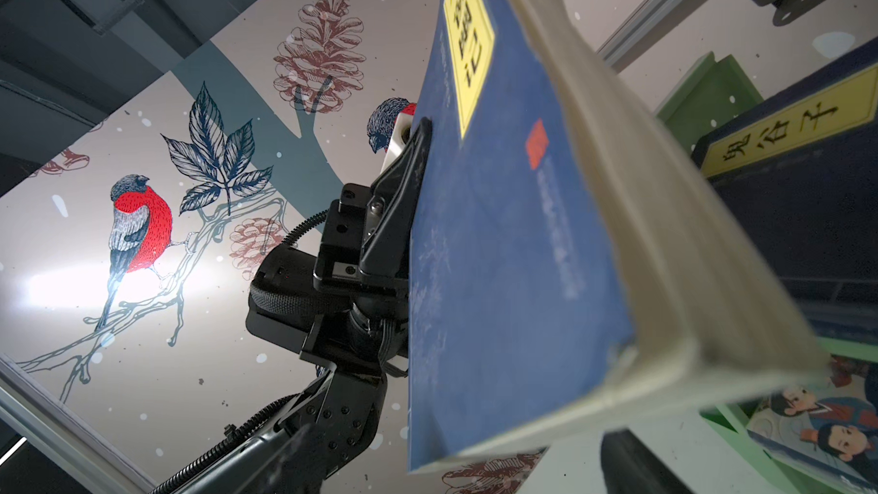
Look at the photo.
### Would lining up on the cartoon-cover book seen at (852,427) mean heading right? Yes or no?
yes

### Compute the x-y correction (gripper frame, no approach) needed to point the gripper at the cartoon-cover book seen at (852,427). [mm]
Right 248 mm and down 99 mm.

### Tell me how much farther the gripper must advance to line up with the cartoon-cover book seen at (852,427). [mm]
Approx. 74 mm.

